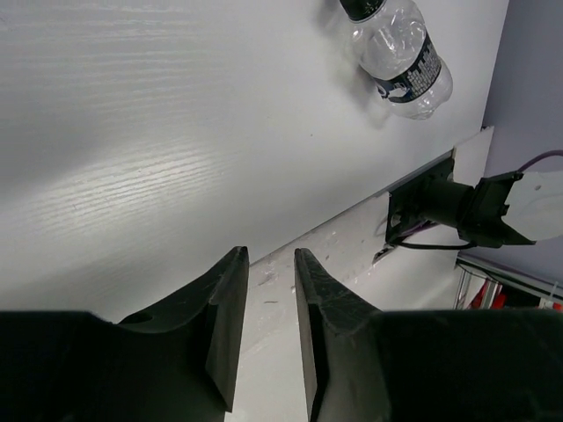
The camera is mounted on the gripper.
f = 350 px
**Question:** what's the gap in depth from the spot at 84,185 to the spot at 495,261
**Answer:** 22.4 inches

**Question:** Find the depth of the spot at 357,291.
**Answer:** 18.2 inches

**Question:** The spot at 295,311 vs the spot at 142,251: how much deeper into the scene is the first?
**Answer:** 5.9 inches

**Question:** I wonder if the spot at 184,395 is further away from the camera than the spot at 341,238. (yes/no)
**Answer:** no

